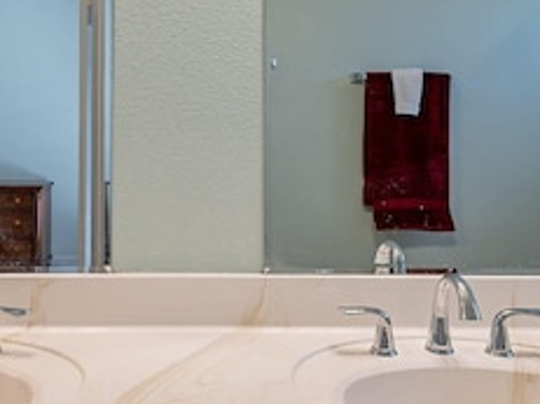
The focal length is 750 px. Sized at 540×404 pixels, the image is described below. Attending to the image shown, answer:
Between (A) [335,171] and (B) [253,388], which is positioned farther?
(A) [335,171]

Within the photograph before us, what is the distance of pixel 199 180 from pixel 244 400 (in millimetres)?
472

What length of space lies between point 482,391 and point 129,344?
591 millimetres

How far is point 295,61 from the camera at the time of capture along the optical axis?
144 centimetres

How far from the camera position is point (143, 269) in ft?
4.74

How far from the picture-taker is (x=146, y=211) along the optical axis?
1.44m

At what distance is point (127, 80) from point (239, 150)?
0.83 feet

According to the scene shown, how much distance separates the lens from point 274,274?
1.46 m

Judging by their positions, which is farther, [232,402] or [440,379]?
[440,379]

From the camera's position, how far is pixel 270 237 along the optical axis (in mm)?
1470

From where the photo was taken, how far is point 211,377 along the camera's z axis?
1.19 metres

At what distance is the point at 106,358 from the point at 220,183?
0.39 meters

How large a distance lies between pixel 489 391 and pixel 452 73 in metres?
0.57

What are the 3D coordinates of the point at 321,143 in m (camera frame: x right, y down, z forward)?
(0.09, -0.11, 1.46)

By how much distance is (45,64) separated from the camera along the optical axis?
140cm

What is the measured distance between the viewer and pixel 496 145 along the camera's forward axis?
59.1 inches

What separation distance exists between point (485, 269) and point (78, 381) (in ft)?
2.63

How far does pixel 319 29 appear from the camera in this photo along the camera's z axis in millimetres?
1437

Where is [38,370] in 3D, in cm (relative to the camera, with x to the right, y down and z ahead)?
(-37, 26, 120)

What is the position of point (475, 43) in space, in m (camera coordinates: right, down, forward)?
(0.39, -0.31, 1.47)

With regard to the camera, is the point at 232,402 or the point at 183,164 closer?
the point at 232,402
